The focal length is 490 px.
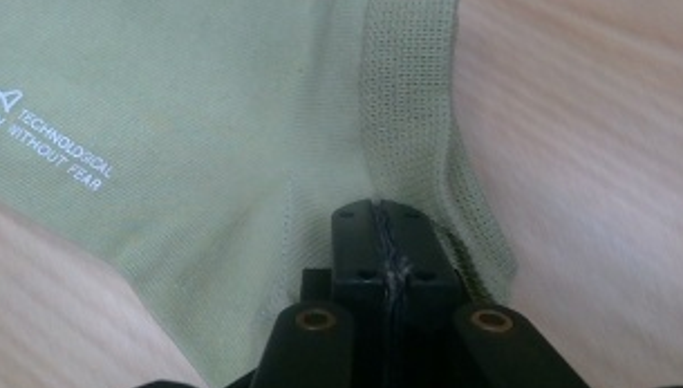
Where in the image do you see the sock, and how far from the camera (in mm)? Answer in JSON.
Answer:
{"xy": [166, 97], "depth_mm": 120}

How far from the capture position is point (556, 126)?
11.8cm

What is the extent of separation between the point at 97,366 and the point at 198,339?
38 millimetres

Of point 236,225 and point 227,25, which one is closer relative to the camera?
point 236,225

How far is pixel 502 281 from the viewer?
0.10 metres

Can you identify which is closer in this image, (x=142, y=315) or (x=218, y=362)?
(x=218, y=362)

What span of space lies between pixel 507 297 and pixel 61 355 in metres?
0.10

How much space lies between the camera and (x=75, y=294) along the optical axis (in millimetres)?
114

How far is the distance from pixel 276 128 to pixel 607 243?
82 millimetres

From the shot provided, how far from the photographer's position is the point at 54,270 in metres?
0.12

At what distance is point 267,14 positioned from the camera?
12.3cm

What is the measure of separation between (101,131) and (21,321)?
50mm

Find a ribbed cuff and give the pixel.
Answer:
(413, 77)

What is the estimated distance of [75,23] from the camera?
123mm

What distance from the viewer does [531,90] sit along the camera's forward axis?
11.9 cm

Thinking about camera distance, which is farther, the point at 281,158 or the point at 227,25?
the point at 227,25

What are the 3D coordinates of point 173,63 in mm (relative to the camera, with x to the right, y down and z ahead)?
(-42, -32, 122)

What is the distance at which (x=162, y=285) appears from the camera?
11.2cm

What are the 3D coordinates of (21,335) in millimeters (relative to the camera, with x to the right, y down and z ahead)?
(-78, 34, 113)
